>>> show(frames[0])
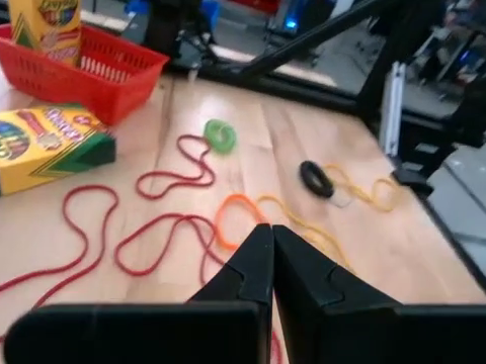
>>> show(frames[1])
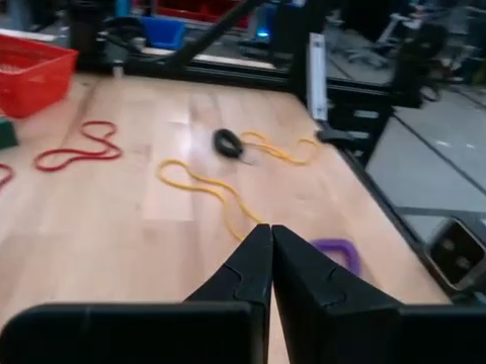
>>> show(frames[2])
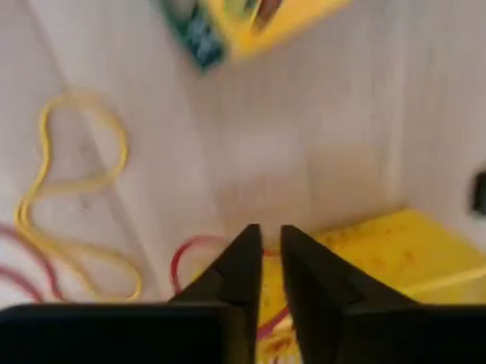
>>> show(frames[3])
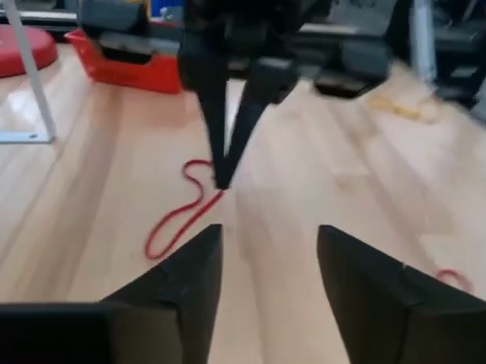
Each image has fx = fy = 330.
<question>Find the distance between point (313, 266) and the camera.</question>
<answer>230 millimeters.</answer>
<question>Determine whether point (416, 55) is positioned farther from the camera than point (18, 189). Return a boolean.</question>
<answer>True</answer>
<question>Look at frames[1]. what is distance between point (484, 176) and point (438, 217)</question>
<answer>925 millimeters.</answer>
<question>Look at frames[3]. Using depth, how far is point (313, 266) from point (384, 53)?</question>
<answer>144 millimeters.</answer>
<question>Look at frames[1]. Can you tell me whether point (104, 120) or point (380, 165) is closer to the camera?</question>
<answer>Point (104, 120).</answer>
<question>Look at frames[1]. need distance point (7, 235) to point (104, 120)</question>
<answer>200 millimeters.</answer>
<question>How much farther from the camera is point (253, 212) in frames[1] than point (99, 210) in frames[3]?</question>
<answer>49 millimeters.</answer>
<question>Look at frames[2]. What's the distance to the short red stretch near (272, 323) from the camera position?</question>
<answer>133 millimeters.</answer>
